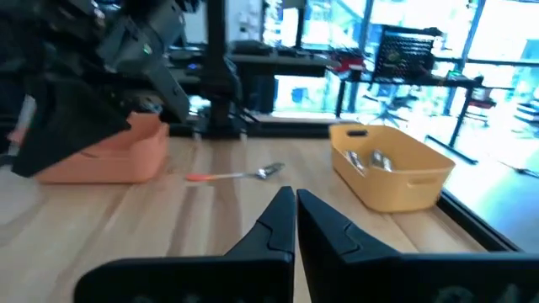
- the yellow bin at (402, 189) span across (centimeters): 20.3
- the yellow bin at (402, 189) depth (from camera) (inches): 15.4
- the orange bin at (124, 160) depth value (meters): 0.412
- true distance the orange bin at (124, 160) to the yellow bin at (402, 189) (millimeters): 416
